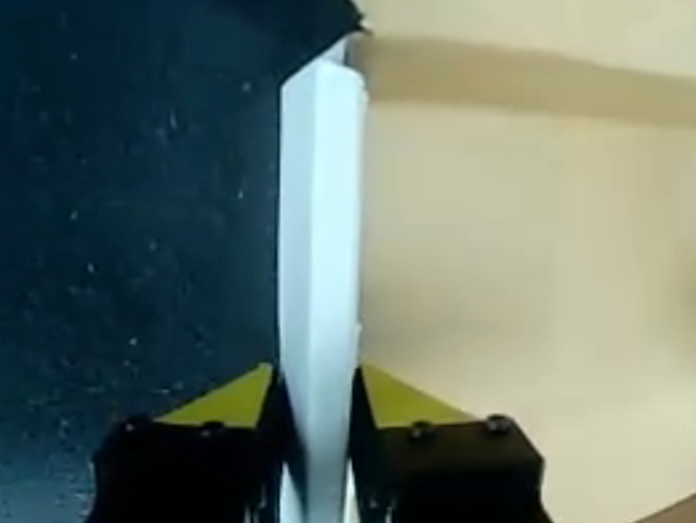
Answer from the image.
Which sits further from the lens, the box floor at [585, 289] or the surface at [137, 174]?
The box floor at [585, 289].

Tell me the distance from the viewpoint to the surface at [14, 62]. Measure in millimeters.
87 millimeters.

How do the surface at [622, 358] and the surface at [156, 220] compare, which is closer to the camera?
The surface at [156, 220].

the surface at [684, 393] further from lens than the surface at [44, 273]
Yep.

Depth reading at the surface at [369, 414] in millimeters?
91 millimeters.

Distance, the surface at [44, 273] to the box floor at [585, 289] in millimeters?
128 millimeters.

